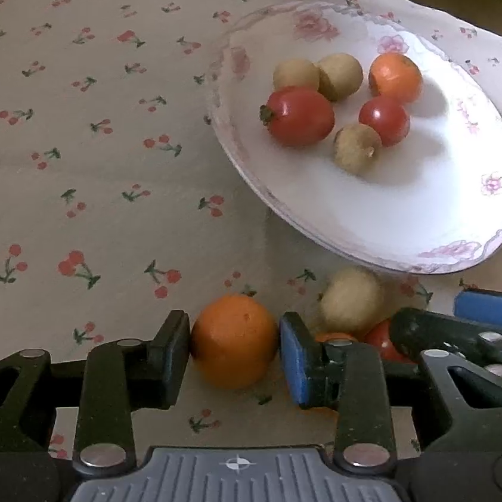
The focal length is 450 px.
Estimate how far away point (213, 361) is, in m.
0.14
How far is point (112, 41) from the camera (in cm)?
25.4
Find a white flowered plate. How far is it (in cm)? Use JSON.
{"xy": [439, 203], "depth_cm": 23.2}
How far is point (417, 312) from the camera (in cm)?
16.0
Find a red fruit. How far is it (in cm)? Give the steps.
Pixel: (296, 114)
Opposite edges: (274, 92), (321, 139)
Apparent size = sqrt((321 - 274)^2 + (139 - 92)^2) = 66 px
Actual size: about 3.4 cm
Depth = focal length * actual size / apparent size = 450 * 3.4 / 66 = 23.2 cm
